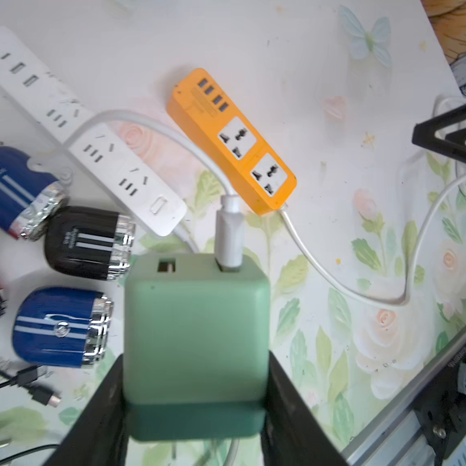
[request] Relative to the orange power strip, does the green adapter belong to the background or the foreground of the shot?
[reply] The foreground
[request] To stretch a string straight from the camera to one object, which needs the shorter string, the green adapter or the orange power strip?
[reply] The green adapter
[request] If someone viewed this photo upside down, would the orange power strip look lower than the green adapter to them?
[reply] Yes
